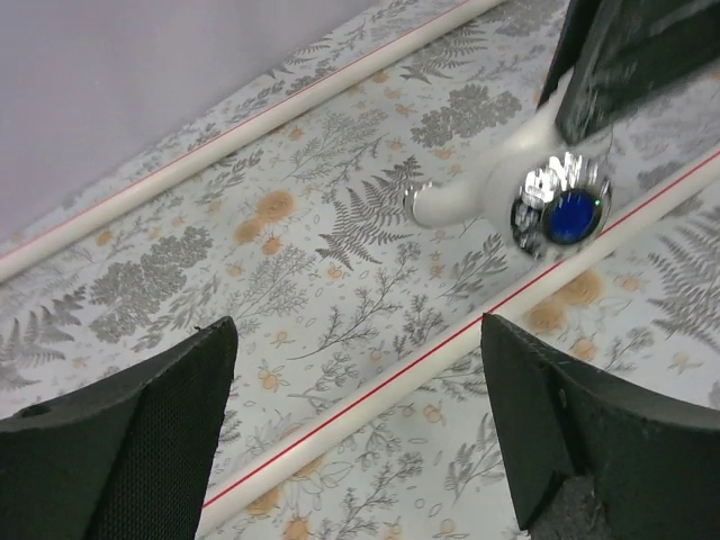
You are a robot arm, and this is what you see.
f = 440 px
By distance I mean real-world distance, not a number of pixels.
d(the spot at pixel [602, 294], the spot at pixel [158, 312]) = 412 mm
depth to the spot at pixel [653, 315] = 342 mm
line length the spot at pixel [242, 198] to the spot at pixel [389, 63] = 278 mm
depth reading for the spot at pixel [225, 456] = 349 mm
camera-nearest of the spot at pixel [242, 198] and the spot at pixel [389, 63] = the spot at pixel [242, 198]
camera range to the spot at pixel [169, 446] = 96 mm
